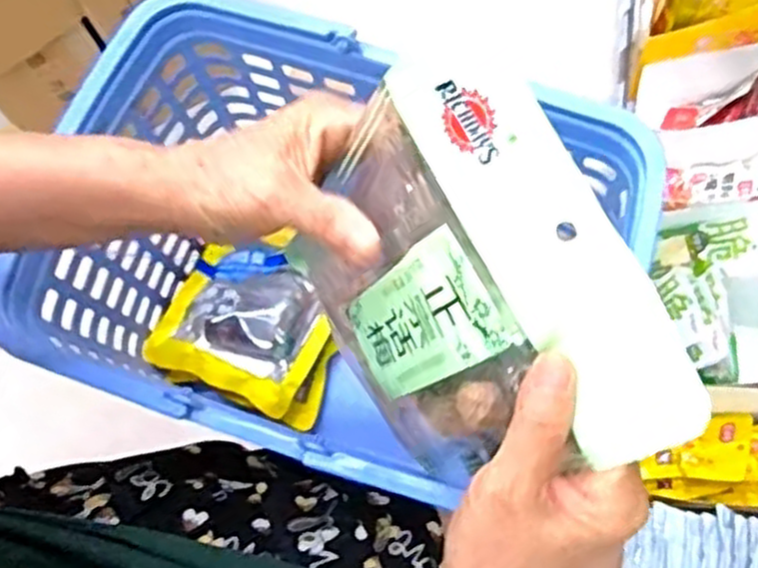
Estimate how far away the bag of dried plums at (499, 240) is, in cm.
35.0
